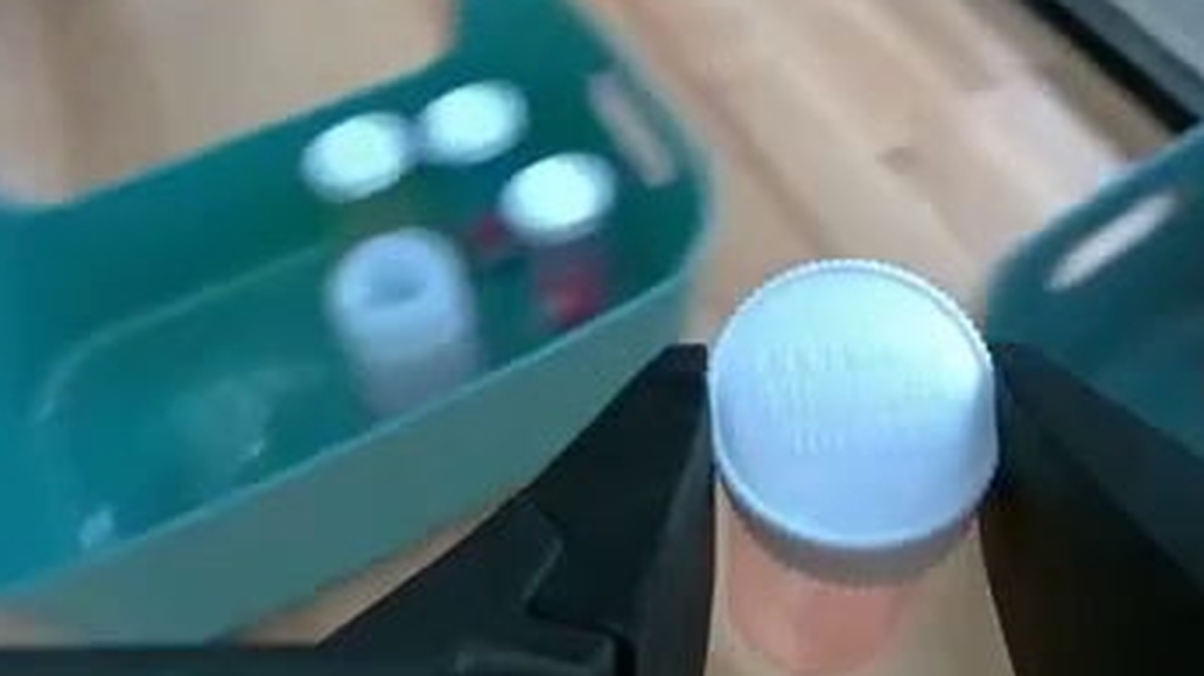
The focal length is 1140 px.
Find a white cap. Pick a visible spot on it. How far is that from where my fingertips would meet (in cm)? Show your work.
Where the fingertips would meet: pixel (867, 402), depth ≈ 10.9 cm
White cap: pixel (852, 380), depth ≈ 9.6 cm
Forward = object depth - fingertip depth = 9.6 - 10.9 = -1.3 cm
Right of the fingertips ≈ -0.3 cm
Down from the fingertips ≈ -0.4 cm
Distance = √(forward² + right² + down²) = √((-1.3)² + (-0.3)² + (-0.4)²) = 1.4 cm
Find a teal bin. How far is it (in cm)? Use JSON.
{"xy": [75, 334], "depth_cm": 34.4}
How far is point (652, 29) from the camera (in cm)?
44.6
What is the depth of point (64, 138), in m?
0.416
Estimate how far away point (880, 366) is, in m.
0.096
